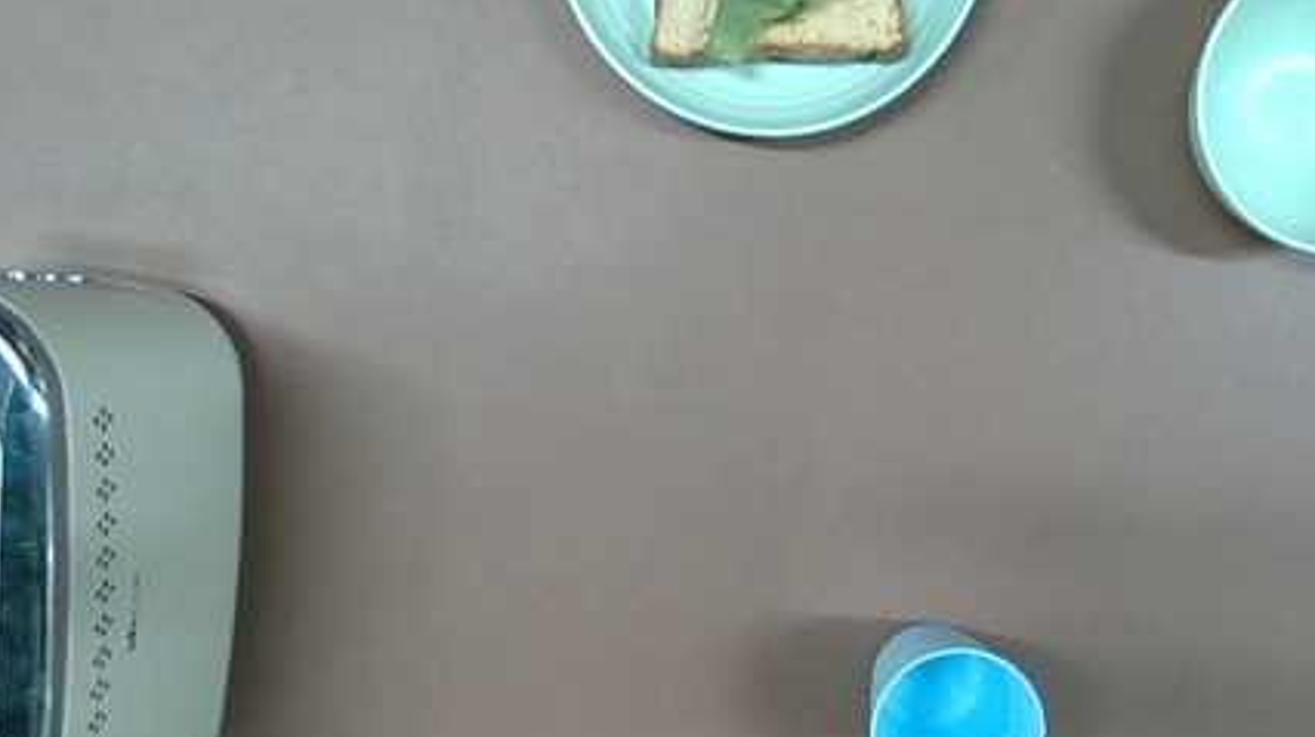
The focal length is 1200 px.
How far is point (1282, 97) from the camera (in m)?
0.554
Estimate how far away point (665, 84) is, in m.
0.555
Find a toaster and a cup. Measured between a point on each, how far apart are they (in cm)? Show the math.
Toaster: at (10, 439), depth ≈ 41.2 cm
Cup: at (958, 720), depth ≈ 58.8 cm
Offset in the image plane ≈ 38.3 cm
Depth offset = 58.8 − 41.2 = 17.6 cm
Total distance = √(offset in the image plane² + depth offset²) = √(38.3² + 17.6²) = 42.2 cm
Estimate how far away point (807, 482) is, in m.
0.595
